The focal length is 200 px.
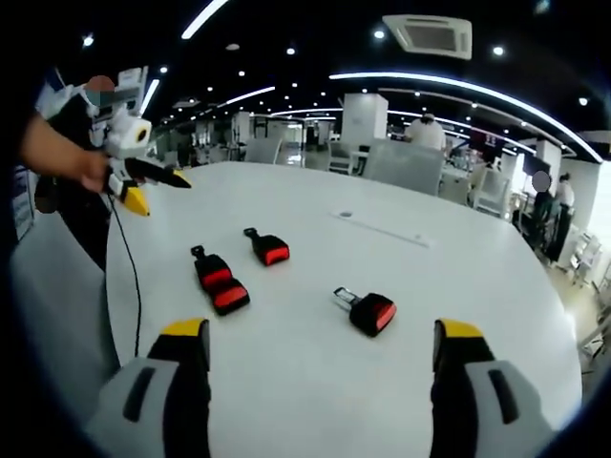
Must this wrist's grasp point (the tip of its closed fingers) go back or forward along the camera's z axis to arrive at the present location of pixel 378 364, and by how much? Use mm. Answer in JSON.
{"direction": "forward", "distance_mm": 56}

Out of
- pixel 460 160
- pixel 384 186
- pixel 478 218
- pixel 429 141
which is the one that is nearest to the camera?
pixel 478 218

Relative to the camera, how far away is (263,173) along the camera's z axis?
1.124 meters

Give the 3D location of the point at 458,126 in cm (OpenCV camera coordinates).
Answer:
(438.8, -320.2, 423.3)

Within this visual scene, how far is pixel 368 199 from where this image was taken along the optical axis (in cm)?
73.6

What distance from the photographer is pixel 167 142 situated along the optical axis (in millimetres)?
4821

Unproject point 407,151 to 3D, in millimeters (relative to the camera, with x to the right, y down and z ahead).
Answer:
(537, -465, 992)

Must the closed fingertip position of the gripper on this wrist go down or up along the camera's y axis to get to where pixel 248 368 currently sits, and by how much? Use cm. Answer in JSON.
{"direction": "down", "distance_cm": 8.3}

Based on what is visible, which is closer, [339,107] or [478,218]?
[478,218]

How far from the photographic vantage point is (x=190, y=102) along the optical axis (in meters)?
4.470

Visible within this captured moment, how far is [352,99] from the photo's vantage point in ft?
14.778

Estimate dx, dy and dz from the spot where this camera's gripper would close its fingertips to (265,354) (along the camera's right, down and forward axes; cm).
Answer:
(-5.7, 7.4, 6.5)

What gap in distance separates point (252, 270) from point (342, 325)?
0.175 m

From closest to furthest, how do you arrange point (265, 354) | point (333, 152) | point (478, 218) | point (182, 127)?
point (265, 354) < point (478, 218) < point (333, 152) < point (182, 127)

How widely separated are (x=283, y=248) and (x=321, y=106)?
22.412 feet

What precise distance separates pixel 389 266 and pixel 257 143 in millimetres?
1735

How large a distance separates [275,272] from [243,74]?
5610mm

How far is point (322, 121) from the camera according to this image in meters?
5.845

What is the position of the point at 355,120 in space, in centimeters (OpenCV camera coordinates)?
(113.1, -297.4, 467.3)

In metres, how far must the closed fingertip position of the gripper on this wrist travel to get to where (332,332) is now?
0.119

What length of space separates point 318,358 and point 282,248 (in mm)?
201

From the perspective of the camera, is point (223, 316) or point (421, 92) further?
point (421, 92)

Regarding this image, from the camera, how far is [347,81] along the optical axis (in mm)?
4168

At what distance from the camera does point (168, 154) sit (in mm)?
4467

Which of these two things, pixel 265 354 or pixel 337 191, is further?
pixel 337 191

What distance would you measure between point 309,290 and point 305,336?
8.4 cm

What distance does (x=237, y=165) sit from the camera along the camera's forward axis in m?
1.402
